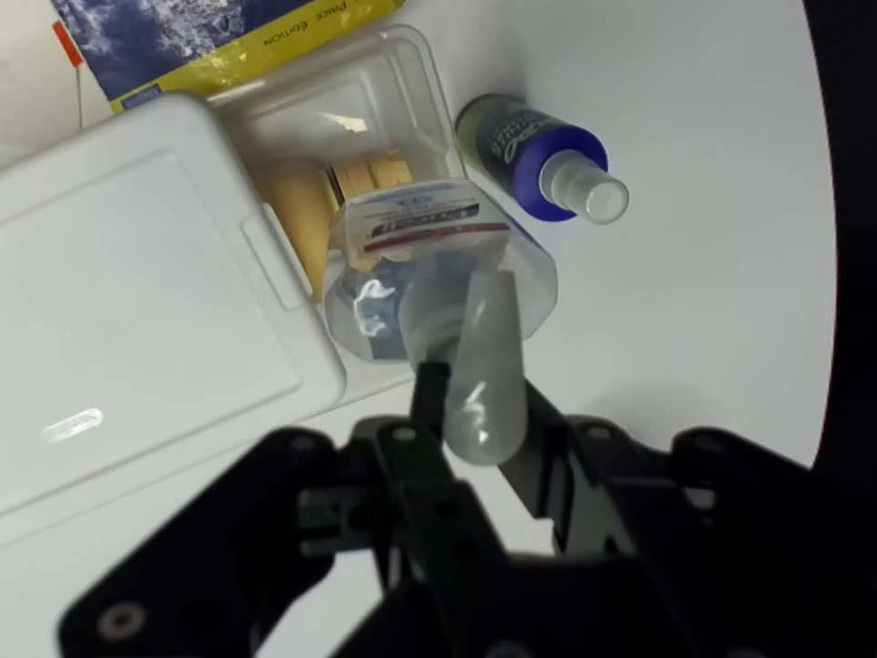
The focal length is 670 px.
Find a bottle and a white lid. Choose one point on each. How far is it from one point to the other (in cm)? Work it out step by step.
Bottle: pixel (544, 158), depth ≈ 34.8 cm
White lid: pixel (57, 339), depth ≈ 37.6 cm
Gap across the image ≈ 28.1 cm
Depth gap = 37.6 - 34.8 = 2.8 cm
Total distance = √(gap across the image² + depth gap²) = √(28.1² + 2.8²) = 28.2 cm
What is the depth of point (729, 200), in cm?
51.6
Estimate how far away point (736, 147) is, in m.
0.50
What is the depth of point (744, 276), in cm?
54.6
